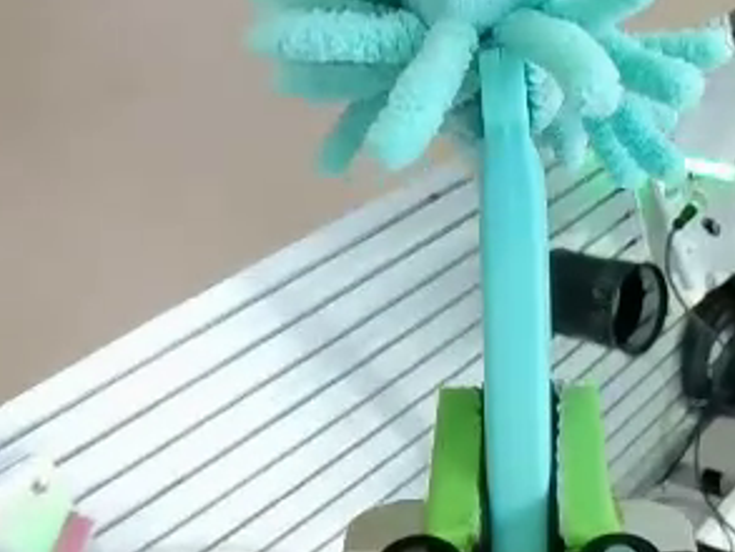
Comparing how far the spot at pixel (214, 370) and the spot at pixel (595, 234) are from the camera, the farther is the spot at pixel (595, 234).
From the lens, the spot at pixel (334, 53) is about 13.3cm away.
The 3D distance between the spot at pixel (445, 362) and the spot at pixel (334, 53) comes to 63.8cm.
